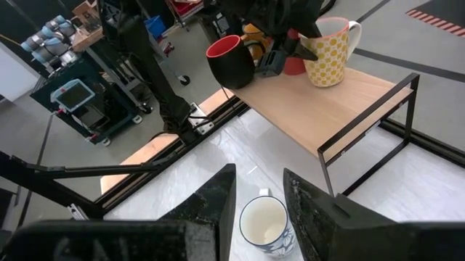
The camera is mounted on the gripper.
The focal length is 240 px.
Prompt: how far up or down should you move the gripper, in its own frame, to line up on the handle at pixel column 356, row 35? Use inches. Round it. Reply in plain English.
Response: The gripper's vertical error to the handle at pixel column 356, row 35, expressed in its own frame, is 3 in up.

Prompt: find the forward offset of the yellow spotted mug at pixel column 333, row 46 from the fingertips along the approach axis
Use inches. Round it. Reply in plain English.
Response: About 13 in.

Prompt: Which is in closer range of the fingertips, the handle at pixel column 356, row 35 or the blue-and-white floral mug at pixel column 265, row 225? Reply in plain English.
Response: Looks like the blue-and-white floral mug.

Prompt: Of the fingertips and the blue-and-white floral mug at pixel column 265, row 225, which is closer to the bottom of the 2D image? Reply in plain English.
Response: The blue-and-white floral mug at pixel column 265, row 225 is nearer the bottom of the 2D image than the fingertips.

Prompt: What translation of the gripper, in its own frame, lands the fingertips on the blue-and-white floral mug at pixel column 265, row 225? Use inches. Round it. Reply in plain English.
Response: Measured from the fingertips in gripper coordinates, the blue-and-white floral mug at pixel column 265, row 225 lies 2 in right, 9 in down and 8 in forward.

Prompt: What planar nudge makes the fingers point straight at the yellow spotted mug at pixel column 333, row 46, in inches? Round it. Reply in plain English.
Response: The move is 6 in right and 2 in up.

